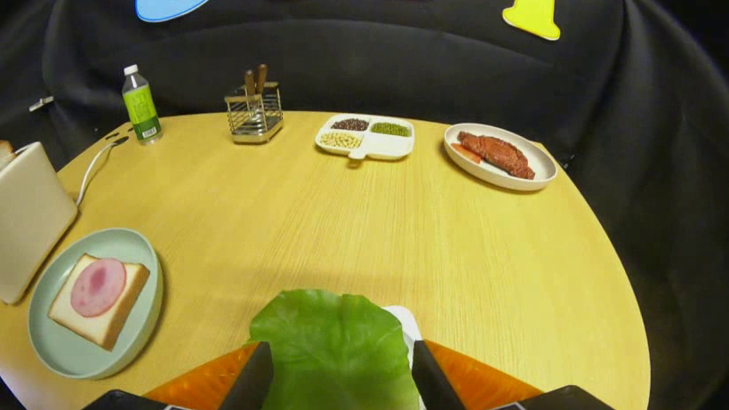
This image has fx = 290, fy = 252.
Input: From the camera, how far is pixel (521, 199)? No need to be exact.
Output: about 38 centimetres
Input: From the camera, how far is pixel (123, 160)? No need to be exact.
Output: about 45 centimetres
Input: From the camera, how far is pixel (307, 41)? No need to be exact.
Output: about 54 centimetres
